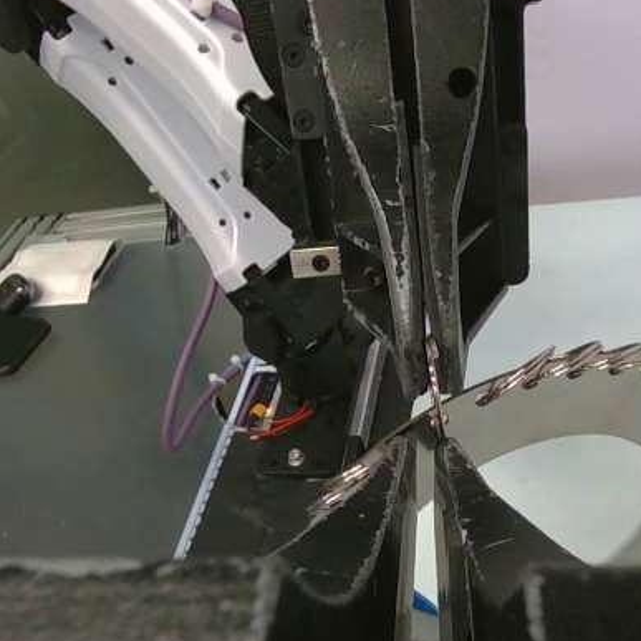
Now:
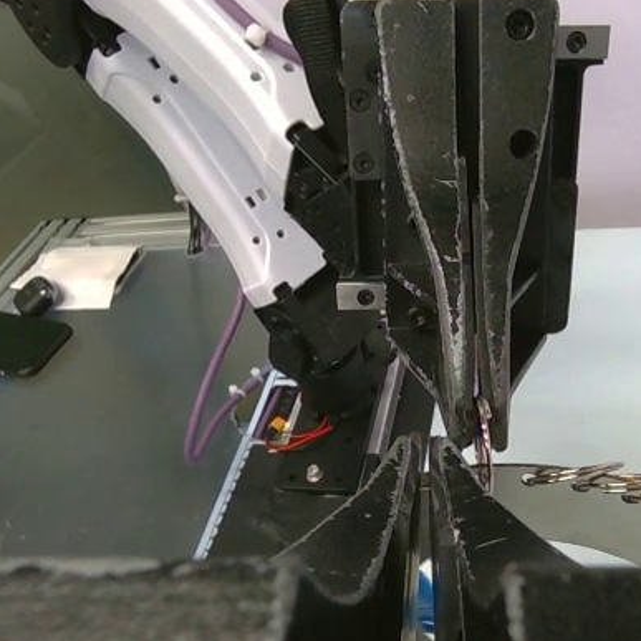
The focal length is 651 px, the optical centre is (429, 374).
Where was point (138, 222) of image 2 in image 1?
[114, 216]
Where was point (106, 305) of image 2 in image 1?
[84, 300]
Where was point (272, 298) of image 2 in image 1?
[242, 281]
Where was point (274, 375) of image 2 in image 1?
[254, 362]
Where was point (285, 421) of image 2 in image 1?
[266, 407]
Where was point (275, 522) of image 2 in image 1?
[258, 508]
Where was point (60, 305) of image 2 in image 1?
[37, 302]
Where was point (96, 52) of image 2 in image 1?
[47, 35]
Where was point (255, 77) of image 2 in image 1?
[203, 48]
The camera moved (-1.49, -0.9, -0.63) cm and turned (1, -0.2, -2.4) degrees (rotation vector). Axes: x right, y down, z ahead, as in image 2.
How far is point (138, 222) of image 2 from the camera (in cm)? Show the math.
Same point in image 1: (114, 216)
Lens distortion: small
Without the rotation = (114, 216) rotated by (-1, 0.2, 2.4) degrees = (125, 215)
Parallax in x = 125 - 138 = -13 px
Pixels from centre = 125 - 429 = -304 px
Depth = (focal length * move right - pixels from centre * move ahead) / parallax = (651 * (-1.49) - (-304) * (-0.63)) / (-13) = (-969.99 - 191.52) / (-13) = -1161.51 / (-13) = 89.3 cm
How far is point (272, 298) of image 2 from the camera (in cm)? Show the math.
Same point in image 1: (242, 281)
Lens distortion: small
Without the rotation = (242, 281) rotated by (-1, 0.2, 2.4) degrees = (249, 285)
Parallax in x = 249 - 272 = -23 px
Pixels from centre = 249 - 429 = -180 px
Depth = (focal length * move right - pixels from centre * move ahead) / parallax = (651 * (-1.49) - (-180) * (-0.63)) / (-23) = (-969.99 - 113.4) / (-23) = -1083.39 / (-23) = 47.1 cm
